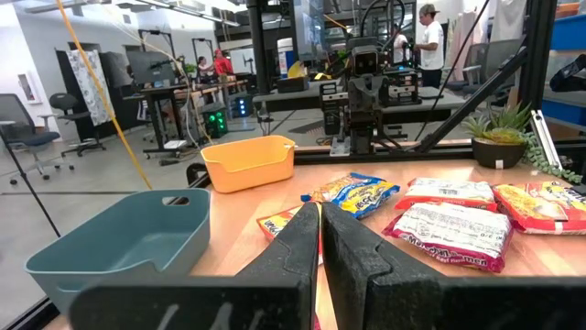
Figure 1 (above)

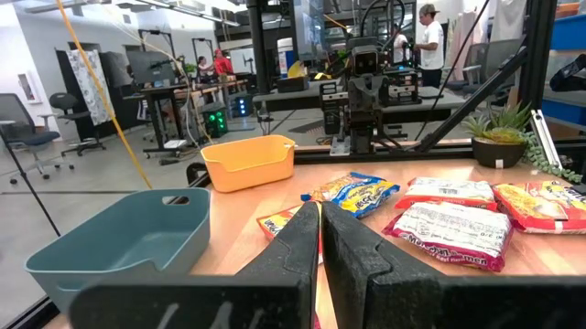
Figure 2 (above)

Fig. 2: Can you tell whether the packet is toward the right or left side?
Right.
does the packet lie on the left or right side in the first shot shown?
Right.
